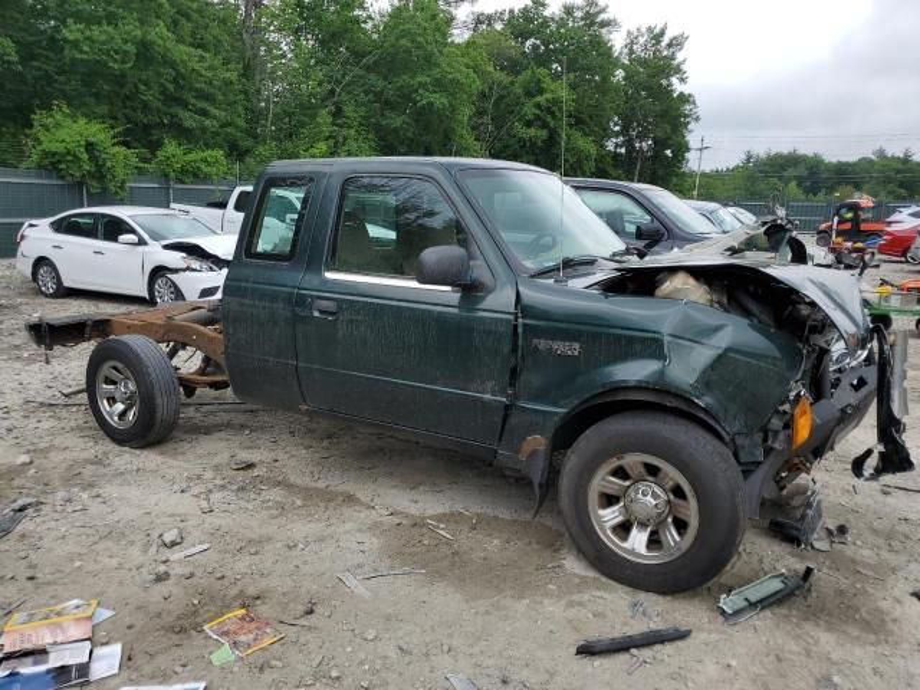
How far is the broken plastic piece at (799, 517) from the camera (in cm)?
398.8
